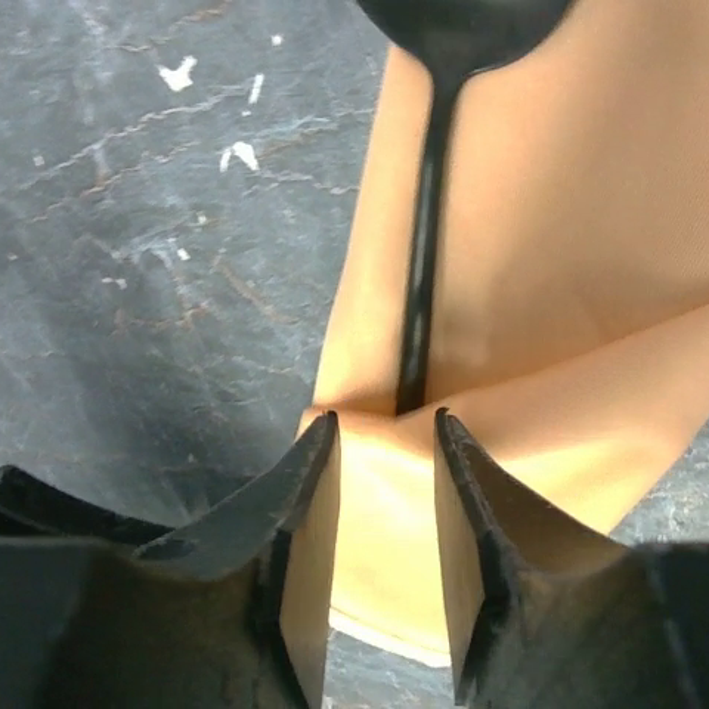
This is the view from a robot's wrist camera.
the black spoon near (464,36) offset from gripper (L/R) = 15 millimeters right
the cloth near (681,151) offset from gripper (L/R) = 56 millimeters right
forward TCP travel left to the cloth = 24 millimeters
the black spoon near (464,36) depth = 126 millimeters
